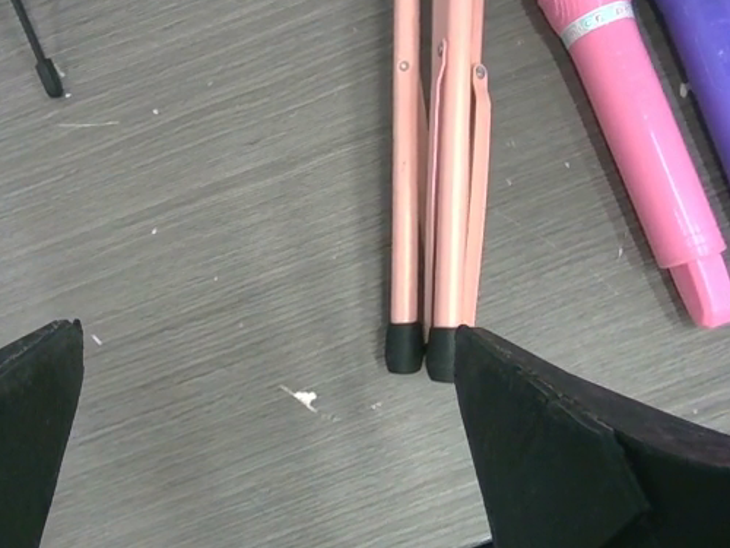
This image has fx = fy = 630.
* **estimated 3D distance, the spot at x=682, y=141 to the spot at x=714, y=152:** 1.5 in
* **depth at the spot at x=714, y=152:** 15.0 in
* **the spot at x=329, y=221 depth beyond the spot at x=545, y=519:** 10.0 in
* **est. distance the spot at x=40, y=187 to the spot at x=69, y=503:** 7.1 in
